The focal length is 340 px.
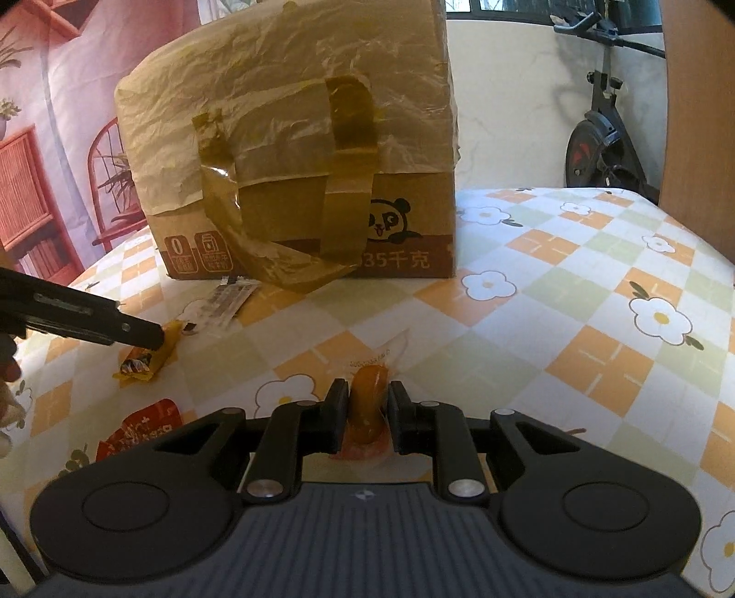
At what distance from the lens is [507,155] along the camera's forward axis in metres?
1.424

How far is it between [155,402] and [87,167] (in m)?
0.967

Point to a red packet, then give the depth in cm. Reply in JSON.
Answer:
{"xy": [138, 433], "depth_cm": 15.7}

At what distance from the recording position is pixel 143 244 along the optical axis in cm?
47.4

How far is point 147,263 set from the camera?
395 mm

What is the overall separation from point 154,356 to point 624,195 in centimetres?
58.9

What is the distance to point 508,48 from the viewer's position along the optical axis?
1.117 metres

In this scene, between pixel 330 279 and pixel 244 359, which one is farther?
pixel 330 279

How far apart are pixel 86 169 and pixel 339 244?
99.8 centimetres

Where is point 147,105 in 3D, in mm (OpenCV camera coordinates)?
(-184, -169, 209)

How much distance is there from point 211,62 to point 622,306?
1.128 feet

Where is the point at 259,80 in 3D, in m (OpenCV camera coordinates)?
(-0.072, -0.153, 0.189)

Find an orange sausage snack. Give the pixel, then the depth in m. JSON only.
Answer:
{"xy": [367, 405], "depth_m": 0.128}

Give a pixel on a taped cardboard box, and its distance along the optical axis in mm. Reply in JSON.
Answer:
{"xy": [413, 230], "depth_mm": 237}

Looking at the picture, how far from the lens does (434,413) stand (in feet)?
0.303

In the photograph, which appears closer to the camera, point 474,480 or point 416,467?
point 474,480

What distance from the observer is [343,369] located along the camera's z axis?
0.196 m

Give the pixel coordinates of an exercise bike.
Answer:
[597, 152]

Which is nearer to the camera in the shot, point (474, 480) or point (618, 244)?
point (474, 480)

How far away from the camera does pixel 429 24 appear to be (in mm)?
152

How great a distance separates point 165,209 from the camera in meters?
0.265
